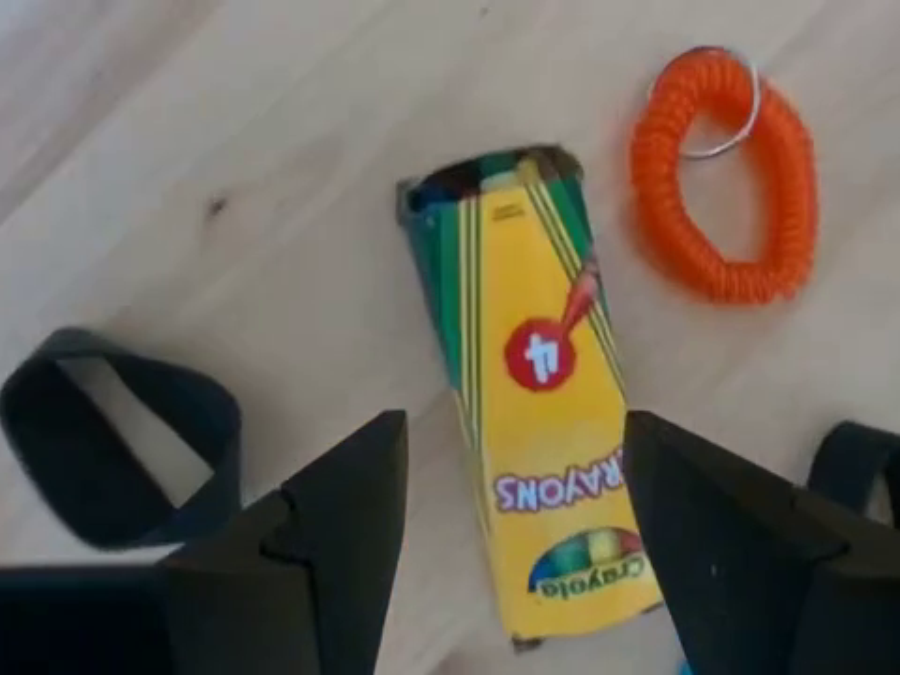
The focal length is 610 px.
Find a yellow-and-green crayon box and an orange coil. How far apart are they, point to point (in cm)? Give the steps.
Yellow-and-green crayon box: at (492, 214), depth ≈ 12.3 cm
Orange coil: at (704, 83), depth ≈ 13.6 cm
Difference in the image plane ≈ 5.8 cm
Depth difference = 13.6 − 12.3 = 1.3 cm
Distance = √(difference in the image plane² + depth difference²) = √(5.8² + 1.3²) = 5.9 cm
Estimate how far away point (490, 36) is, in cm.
13.7
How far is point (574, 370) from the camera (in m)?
0.13
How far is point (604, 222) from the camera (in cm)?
14.2
